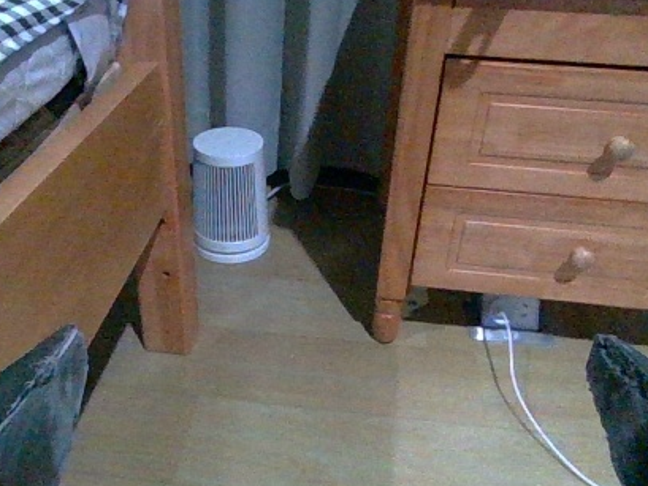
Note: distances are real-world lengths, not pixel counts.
1. Calculate the distance from point 517,86 to point 146,349. Tell me briefly.
The distance of point 517,86 from point 146,349 is about 555 mm.
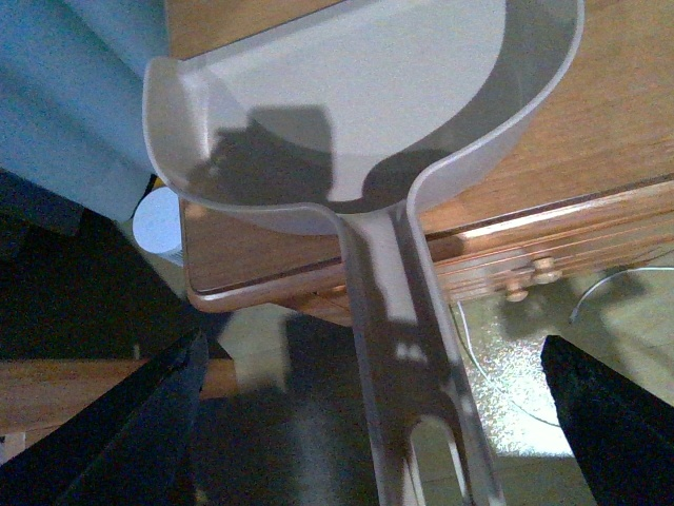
2. Calculate the distance from point 320,466 to point 500,208. Tell me briefly.
The distance of point 320,466 from point 500,208 is about 604 mm.
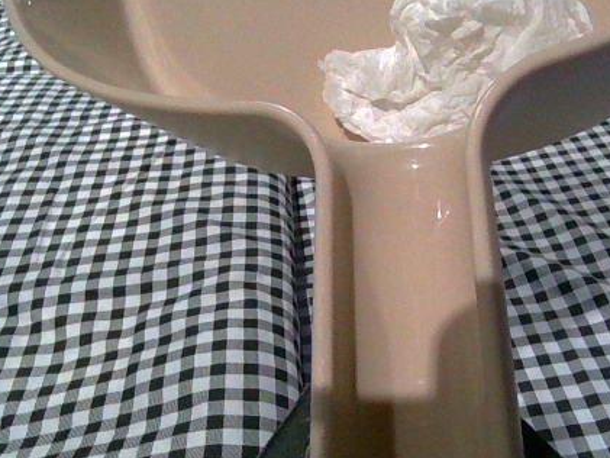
3. Calculate the distance from point 160,245 to point 364,236. Tell me briefly.
The distance of point 160,245 from point 364,236 is about 405 mm.
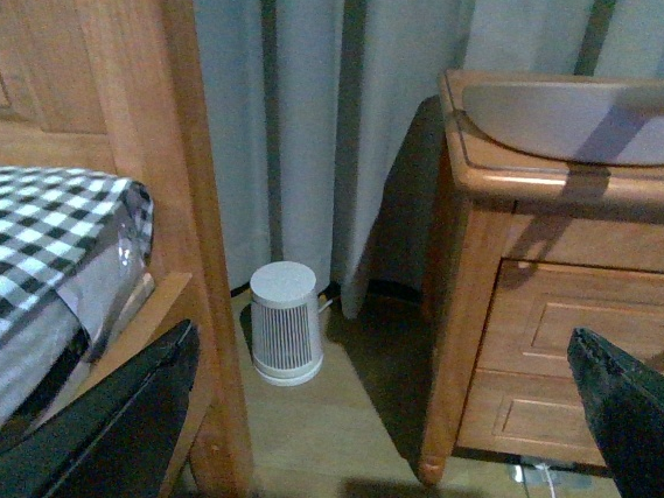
4. Calculate the distance from point 275,204 to point 607,439. Tell me briefly.
The distance of point 275,204 from point 607,439 is about 836 mm.
